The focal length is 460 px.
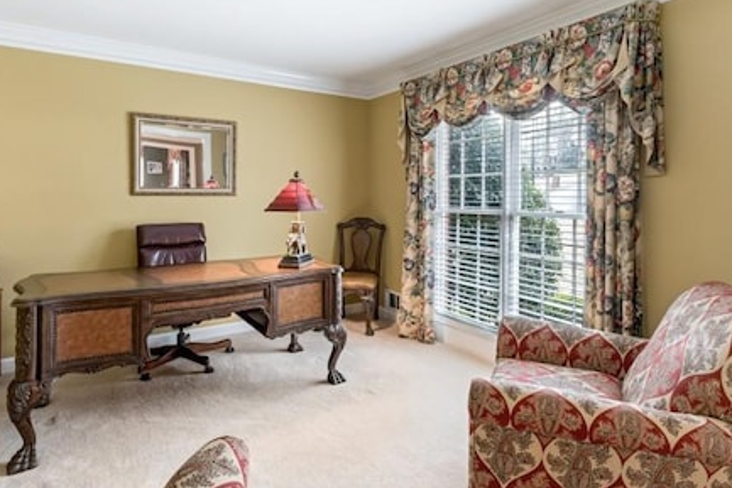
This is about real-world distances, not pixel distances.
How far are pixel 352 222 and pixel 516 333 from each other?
8.72 feet

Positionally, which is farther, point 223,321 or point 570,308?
point 223,321

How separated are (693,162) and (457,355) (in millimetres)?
2190

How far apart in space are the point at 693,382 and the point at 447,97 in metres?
2.74

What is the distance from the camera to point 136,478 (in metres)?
2.26

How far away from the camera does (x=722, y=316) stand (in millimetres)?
1481

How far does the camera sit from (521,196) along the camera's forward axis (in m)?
3.24

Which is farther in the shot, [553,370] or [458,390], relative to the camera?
[458,390]

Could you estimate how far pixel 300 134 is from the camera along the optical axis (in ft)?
14.6

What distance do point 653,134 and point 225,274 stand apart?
2.59 metres

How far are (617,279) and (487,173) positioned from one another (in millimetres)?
1365

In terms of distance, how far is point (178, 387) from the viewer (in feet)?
10.6

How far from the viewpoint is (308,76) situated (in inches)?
172

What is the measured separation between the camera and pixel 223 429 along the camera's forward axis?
2.66m

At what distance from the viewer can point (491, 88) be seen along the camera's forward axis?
313cm

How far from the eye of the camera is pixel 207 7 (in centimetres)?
287

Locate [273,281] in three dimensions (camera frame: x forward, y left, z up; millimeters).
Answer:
(2889, 550, -212)

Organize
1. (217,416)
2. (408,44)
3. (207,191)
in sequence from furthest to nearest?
1. (207,191)
2. (408,44)
3. (217,416)

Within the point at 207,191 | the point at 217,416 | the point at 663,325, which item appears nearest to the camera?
the point at 663,325

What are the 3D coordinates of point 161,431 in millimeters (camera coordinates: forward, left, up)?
(2663, 1070, -983)

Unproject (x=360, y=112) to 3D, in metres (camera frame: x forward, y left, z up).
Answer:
(4.76, 0.04, 1.42)

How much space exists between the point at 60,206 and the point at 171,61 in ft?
4.59

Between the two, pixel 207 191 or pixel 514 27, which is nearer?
pixel 514 27
